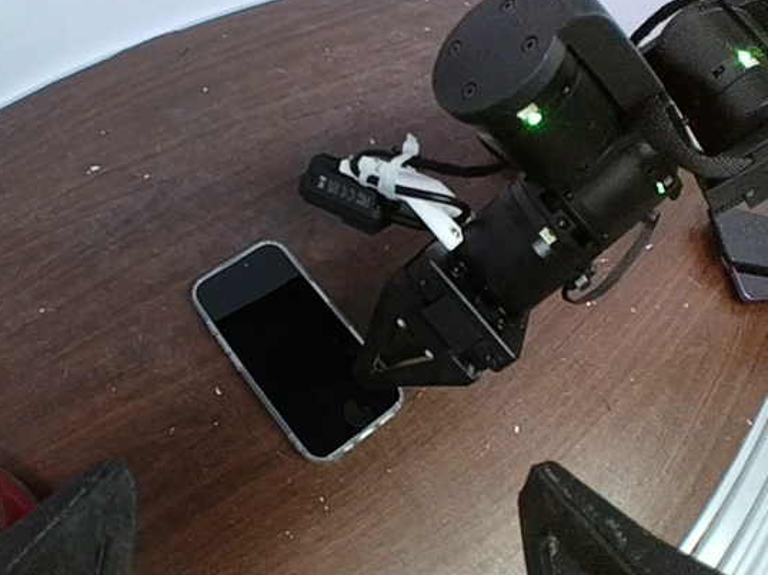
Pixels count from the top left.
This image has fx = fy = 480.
### Planning a pinch grasp: is the phone narrower than the 3.2 cm finger gap? Write 1 for yes and 0 for no.
0

